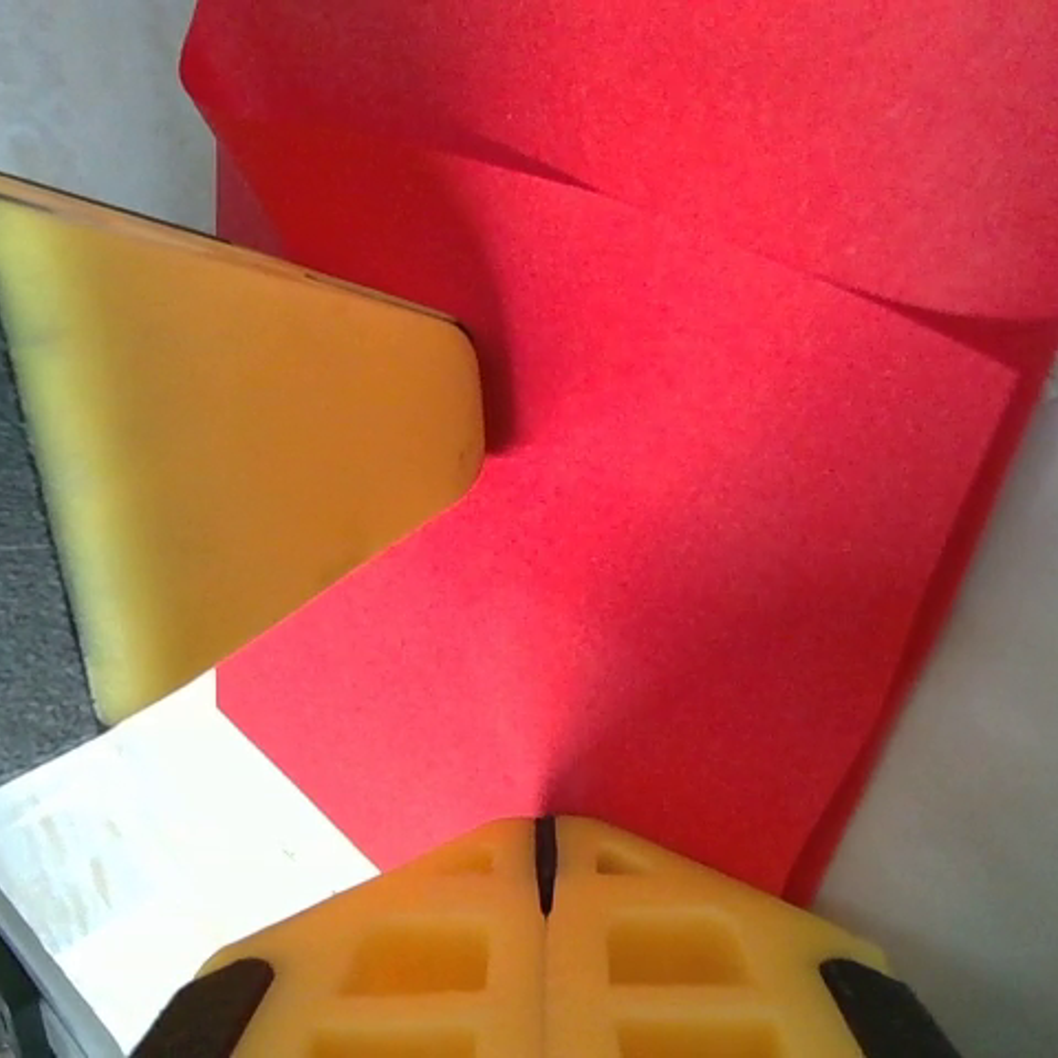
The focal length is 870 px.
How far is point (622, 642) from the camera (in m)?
0.081
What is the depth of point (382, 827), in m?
0.118
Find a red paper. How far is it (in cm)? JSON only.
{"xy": [926, 153], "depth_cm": 5.4}
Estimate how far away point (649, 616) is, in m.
0.078
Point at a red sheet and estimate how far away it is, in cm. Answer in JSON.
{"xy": [666, 627], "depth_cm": 7.7}
